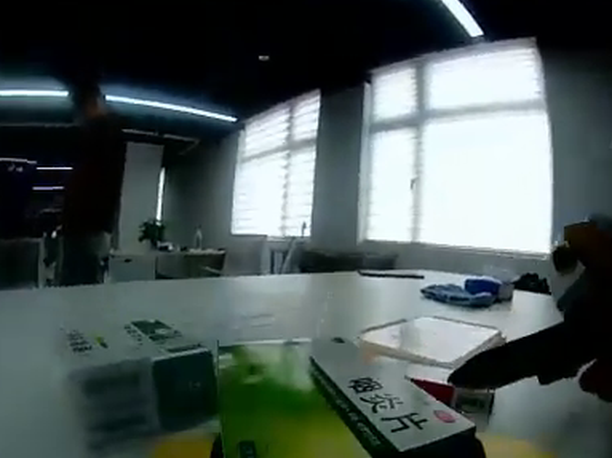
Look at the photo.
Operator: How far away from the viewer does the spot at (155, 359) sit? Reply in plain English.
Robot: The distance between the camera and the spot at (155, 359) comes out to 21 centimeters.
Operator: Is the spot at (389, 128) further away from the camera than the spot at (208, 85)?
Robot: Nope.
Operator: Can you estimate how far the green medicine box near (286, 436) is from the spot at (253, 248)? Reply in plain English.
Robot: The Euclidean distance from the spot at (253, 248) to the green medicine box near (286, 436) measures 347 centimeters.
